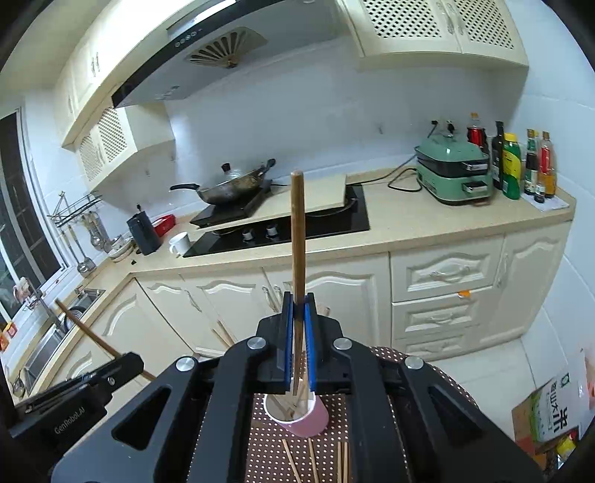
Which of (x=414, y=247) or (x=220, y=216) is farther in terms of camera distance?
(x=220, y=216)

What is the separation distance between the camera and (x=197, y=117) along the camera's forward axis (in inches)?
41.13

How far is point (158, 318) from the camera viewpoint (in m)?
1.10

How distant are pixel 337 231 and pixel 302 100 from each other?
0.67 meters

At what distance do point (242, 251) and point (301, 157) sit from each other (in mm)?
578

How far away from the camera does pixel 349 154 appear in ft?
3.35

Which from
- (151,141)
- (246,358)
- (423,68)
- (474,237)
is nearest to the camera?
(246,358)

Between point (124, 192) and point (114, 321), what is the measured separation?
1090mm

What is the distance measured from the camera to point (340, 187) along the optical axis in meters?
0.83

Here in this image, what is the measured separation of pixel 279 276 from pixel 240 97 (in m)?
0.90

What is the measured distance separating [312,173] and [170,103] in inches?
37.64

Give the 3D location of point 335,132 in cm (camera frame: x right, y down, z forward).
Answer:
(17.8, -51.5, 97.9)

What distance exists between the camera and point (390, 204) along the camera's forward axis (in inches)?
30.22

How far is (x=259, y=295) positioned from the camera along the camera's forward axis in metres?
0.82

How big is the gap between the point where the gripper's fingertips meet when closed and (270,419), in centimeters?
36.8

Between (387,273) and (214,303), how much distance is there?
703 mm

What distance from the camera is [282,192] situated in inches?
38.76

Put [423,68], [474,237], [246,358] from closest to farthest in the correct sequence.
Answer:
1. [246,358]
2. [474,237]
3. [423,68]

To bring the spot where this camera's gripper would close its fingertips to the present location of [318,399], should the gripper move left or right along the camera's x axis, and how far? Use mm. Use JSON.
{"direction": "right", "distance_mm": 30}

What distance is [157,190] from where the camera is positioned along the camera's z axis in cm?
135.4

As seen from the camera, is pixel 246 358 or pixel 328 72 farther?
pixel 328 72

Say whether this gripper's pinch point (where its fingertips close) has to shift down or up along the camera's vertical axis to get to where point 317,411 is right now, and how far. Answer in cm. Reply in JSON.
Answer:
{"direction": "down", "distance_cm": 21.1}

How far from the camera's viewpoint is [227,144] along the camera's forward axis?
1.11m

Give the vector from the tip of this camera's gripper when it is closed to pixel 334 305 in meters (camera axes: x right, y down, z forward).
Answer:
(0.128, 0.181, 0.637)

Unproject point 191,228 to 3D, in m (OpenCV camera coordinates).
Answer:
(-0.604, -0.080, 1.212)

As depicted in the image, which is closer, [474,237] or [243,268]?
[474,237]

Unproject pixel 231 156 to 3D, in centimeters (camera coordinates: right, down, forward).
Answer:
(-35.2, -46.0, 113.8)
